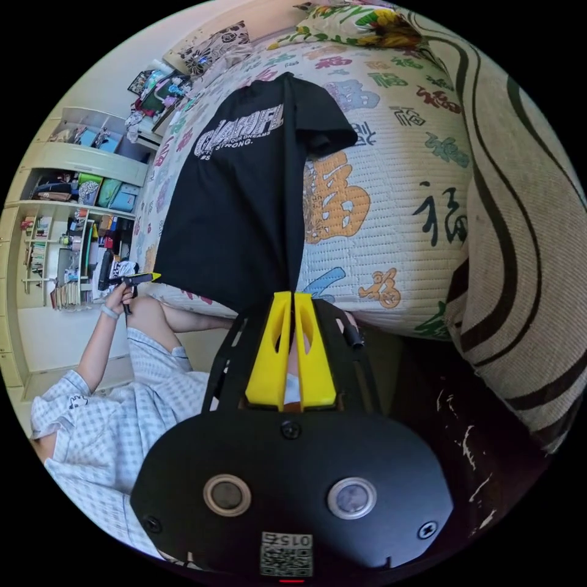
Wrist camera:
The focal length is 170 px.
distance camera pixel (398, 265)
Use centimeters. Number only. 24.5
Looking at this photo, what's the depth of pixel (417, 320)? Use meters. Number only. 0.258
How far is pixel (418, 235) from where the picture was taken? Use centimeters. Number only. 22.8
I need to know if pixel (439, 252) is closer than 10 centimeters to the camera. No
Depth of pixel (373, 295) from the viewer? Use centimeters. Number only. 26.4
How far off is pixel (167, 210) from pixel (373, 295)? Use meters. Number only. 0.801
